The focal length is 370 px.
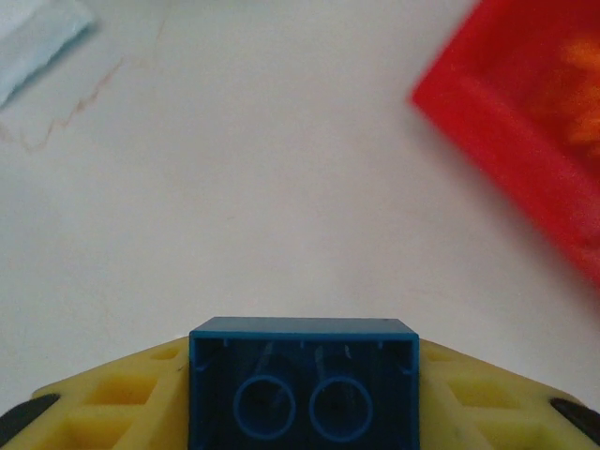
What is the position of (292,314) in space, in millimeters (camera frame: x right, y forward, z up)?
(-3, 198, -48)

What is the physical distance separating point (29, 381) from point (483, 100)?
0.924 ft

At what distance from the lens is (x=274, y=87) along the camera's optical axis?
0.224 meters

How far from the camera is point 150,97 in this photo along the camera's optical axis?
23.3 cm

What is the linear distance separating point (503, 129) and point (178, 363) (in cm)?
15.9

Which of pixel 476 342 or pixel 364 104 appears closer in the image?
pixel 476 342

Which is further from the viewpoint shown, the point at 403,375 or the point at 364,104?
the point at 364,104

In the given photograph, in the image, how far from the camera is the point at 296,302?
199mm

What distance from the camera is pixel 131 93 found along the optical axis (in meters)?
0.236

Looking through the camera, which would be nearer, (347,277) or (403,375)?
(403,375)

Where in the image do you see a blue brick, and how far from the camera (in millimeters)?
[302,395], 79 millimeters

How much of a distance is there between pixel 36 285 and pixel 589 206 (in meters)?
0.290

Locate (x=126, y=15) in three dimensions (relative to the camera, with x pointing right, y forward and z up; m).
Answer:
(-0.116, 0.247, 0.142)

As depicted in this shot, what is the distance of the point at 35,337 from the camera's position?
0.703ft

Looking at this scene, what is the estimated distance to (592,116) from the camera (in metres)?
0.147

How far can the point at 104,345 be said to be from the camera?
0.208m

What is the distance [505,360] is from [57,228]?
26.4cm

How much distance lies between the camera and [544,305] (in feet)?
0.603
